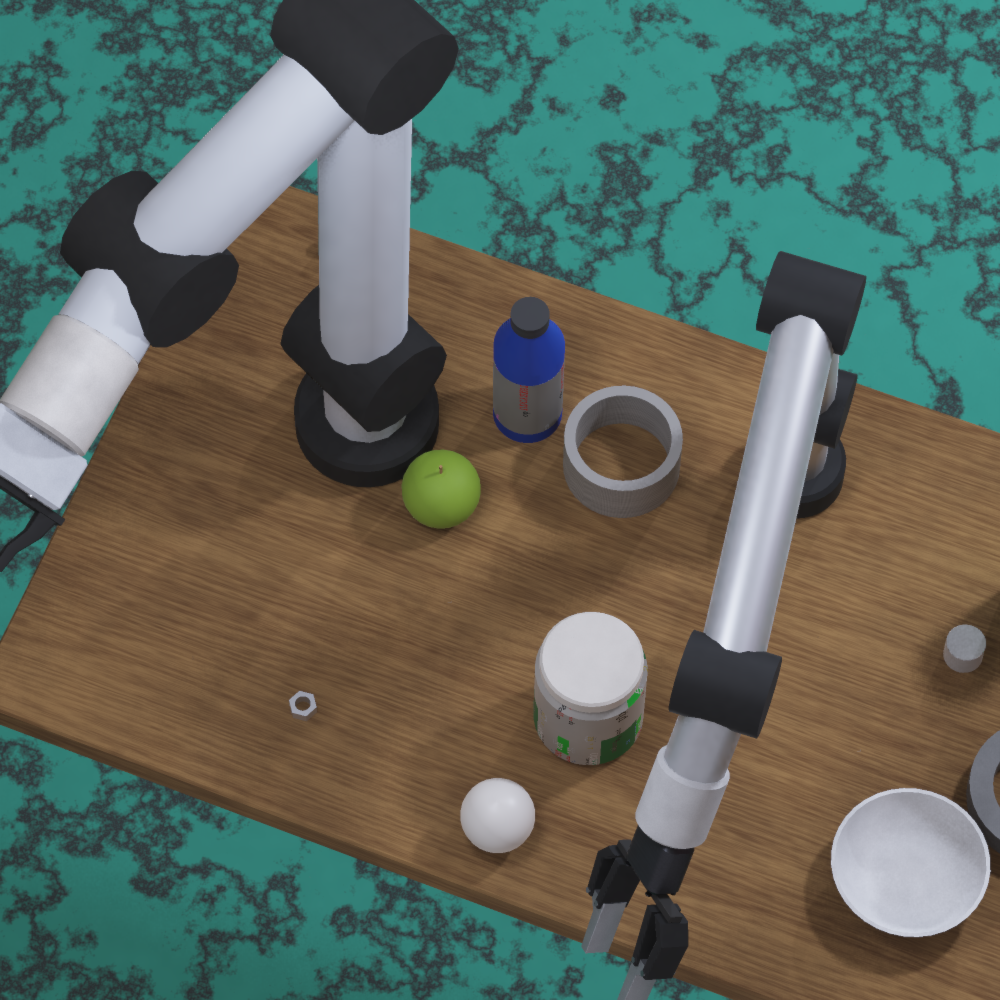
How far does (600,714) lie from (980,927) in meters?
0.33

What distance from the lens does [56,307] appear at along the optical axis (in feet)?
14.52

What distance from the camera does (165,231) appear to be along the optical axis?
2914mm

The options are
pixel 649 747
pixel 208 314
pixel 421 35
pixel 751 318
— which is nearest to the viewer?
pixel 421 35

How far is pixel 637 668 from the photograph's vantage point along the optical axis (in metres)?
3.09

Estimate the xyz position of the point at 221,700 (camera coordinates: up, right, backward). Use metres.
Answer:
(-0.156, -0.216, -3.201)

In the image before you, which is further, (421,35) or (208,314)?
(208,314)

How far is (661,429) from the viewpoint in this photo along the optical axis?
3285 millimetres

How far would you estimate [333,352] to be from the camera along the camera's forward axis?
3151 mm

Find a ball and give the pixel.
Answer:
(497, 815)

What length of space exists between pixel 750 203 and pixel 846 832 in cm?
147.7

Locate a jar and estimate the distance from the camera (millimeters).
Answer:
[589,688], 3086 millimeters

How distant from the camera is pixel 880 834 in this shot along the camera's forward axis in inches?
123.90

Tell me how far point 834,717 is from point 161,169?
154.4 centimetres

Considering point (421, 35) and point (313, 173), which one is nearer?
point (421, 35)

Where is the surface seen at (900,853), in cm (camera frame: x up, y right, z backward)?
(-26.9, 30.5, -314.3)

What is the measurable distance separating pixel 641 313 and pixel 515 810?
0.47 metres

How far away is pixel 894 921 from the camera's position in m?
3.11

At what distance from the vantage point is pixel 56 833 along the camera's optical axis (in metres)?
4.15
